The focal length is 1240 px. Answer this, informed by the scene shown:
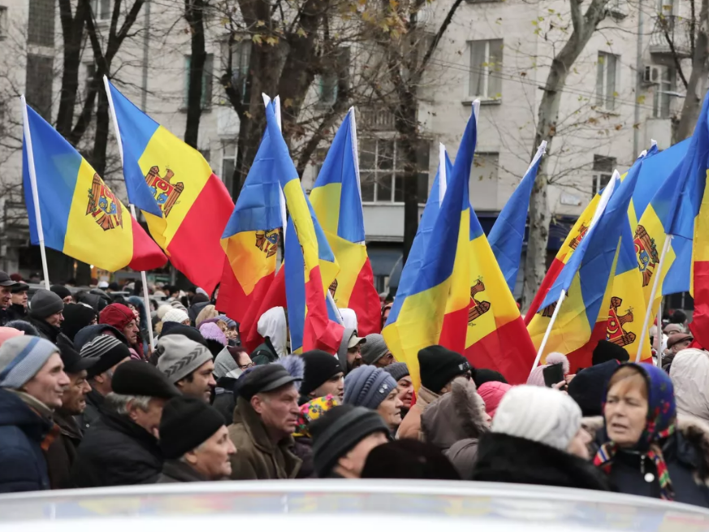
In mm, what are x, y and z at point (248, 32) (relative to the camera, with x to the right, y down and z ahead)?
(-1515, -3358, 17828)

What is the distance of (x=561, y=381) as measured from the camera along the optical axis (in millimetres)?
7469

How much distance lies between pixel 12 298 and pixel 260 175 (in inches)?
101

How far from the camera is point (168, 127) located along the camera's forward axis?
39529mm

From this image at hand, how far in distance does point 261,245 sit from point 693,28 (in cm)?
1592

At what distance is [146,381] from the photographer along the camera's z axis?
5.02 metres

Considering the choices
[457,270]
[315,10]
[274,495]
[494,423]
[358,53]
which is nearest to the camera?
[274,495]

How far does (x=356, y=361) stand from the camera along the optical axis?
31.7ft

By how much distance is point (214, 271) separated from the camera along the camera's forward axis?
10.8 m

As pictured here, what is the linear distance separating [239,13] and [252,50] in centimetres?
509

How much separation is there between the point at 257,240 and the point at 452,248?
230 centimetres

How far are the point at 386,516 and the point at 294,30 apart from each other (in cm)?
1766

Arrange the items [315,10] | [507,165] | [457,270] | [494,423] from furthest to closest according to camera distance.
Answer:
[507,165]
[315,10]
[457,270]
[494,423]

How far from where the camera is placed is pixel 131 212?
36.6ft

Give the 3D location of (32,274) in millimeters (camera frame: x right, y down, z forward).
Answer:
(-10605, 294, 40919)

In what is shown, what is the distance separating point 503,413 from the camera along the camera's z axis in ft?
12.9

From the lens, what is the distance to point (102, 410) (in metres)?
5.08

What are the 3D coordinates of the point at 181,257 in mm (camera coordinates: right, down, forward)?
(-1499, -77, 10765)

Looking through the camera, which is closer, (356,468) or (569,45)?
(356,468)

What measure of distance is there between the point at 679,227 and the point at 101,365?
16.2 ft

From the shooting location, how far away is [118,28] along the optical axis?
3920cm

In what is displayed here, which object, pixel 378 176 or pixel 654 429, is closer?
pixel 654 429

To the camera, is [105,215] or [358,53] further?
[358,53]
